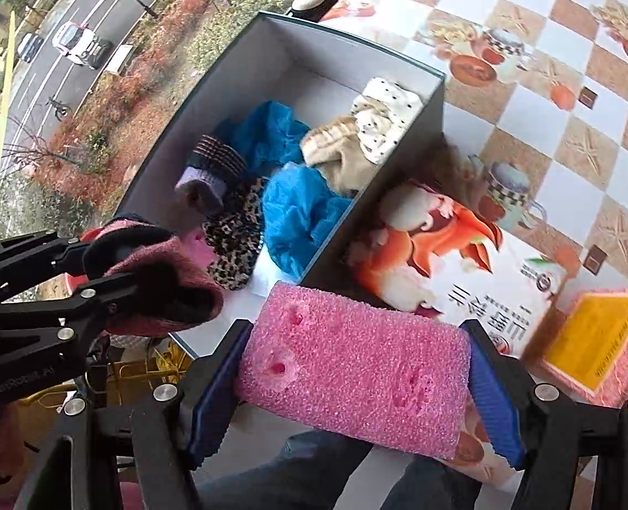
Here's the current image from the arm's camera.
Locate a pink sponge and estimate the distance from the camera (cm). It may not be in the frame, in which case answer "N/A".
Answer:
column 354, row 377, 9.5 centimetres
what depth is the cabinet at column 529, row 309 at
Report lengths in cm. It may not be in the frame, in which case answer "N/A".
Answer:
N/A
